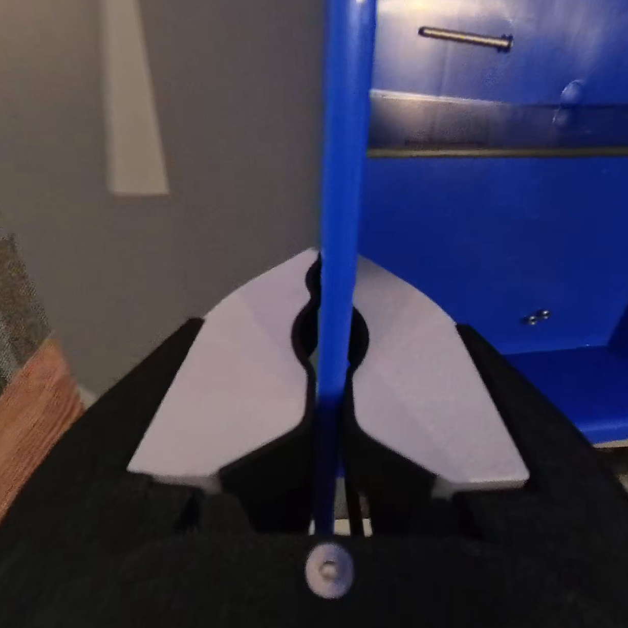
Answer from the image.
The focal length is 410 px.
The picture puts pixel (529, 627) at a depth of 47 mm.
The range from the camera to pixel (253, 164) is 166 mm.
The camera's distance to pixel (138, 40) comes out to 139 mm.
Looking through the camera, pixel (523, 359) is about 225 mm away.
